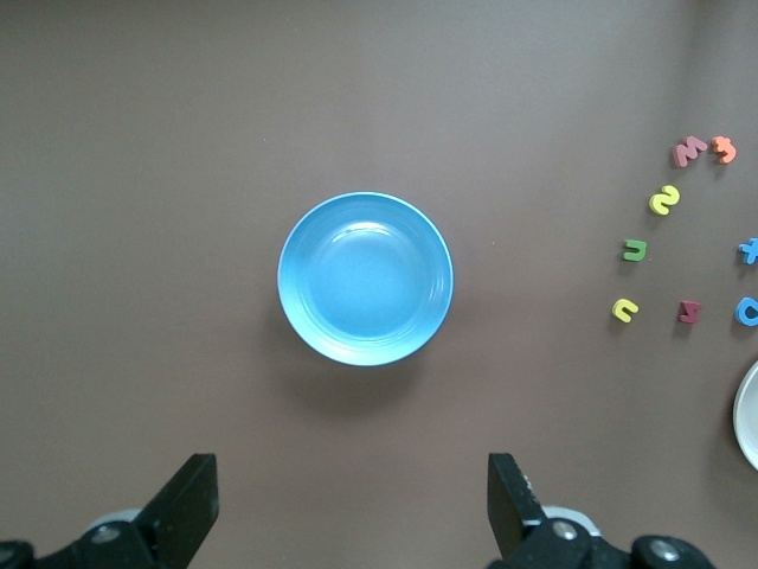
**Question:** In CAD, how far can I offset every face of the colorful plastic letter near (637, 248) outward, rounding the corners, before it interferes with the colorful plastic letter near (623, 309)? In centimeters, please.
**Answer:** About 4.5 centimetres.

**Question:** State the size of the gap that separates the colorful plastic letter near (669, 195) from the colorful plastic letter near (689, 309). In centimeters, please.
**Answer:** About 10.5 centimetres.

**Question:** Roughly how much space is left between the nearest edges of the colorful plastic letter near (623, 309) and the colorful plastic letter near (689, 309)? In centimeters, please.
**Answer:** About 5.0 centimetres.

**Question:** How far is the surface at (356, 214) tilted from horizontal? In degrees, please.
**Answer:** About 23 deg.

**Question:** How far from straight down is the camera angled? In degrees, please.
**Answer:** About 8 deg.

